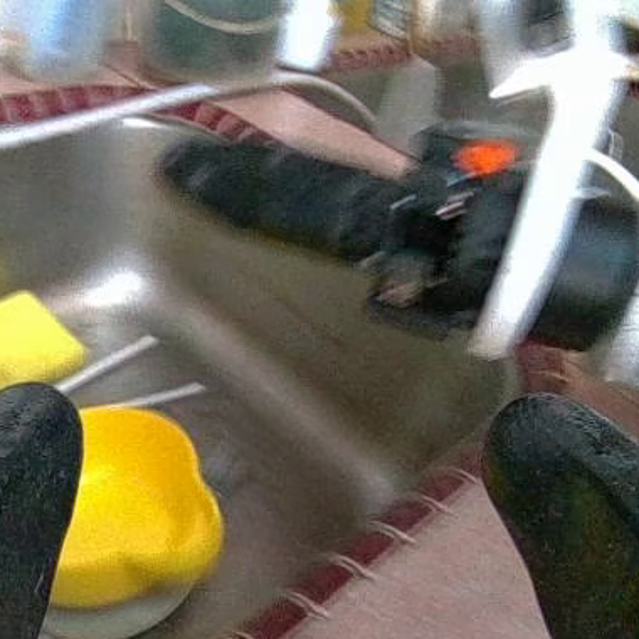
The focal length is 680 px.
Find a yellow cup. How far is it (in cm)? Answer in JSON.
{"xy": [121, 510], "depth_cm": 33.4}
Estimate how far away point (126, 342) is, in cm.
48.0
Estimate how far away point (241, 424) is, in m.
0.44
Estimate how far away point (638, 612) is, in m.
0.07
